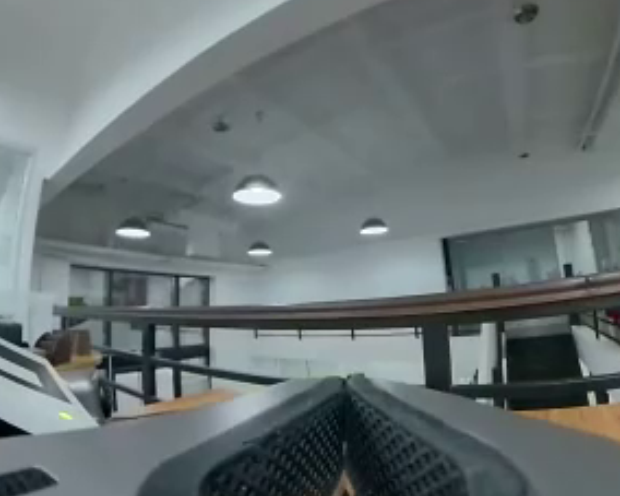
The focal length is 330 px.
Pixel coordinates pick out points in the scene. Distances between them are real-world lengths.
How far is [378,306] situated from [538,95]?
5.187m

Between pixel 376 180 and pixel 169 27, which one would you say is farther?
pixel 376 180

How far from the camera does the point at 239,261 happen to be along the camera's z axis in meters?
8.420

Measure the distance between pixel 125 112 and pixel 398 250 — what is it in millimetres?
6077

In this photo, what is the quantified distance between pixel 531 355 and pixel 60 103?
30.724ft

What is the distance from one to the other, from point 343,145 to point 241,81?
7.440 ft

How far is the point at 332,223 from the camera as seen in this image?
790.1 centimetres

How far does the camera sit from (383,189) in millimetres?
7310

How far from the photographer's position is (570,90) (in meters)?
3.843

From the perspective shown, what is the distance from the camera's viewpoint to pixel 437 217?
22.051ft

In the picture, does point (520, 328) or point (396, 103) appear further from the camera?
point (520, 328)

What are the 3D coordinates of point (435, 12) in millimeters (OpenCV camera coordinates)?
(1292, -2459, 2767)

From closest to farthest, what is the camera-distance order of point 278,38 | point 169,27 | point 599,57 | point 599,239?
point 278,38 → point 169,27 → point 599,57 → point 599,239

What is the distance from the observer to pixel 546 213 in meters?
5.703

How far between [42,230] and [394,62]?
23.938ft

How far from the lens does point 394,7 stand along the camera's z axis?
107.83 inches

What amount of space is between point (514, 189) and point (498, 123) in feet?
5.850

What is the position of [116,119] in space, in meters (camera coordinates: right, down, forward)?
(-1.550, -0.976, 2.310)

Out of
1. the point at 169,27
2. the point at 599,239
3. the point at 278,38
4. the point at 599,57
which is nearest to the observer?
the point at 278,38

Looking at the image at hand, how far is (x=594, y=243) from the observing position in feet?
18.244

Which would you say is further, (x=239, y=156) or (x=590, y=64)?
(x=239, y=156)

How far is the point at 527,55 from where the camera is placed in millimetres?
3308

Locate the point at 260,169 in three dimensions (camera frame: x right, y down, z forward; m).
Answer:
(-0.938, -1.462, 6.048)
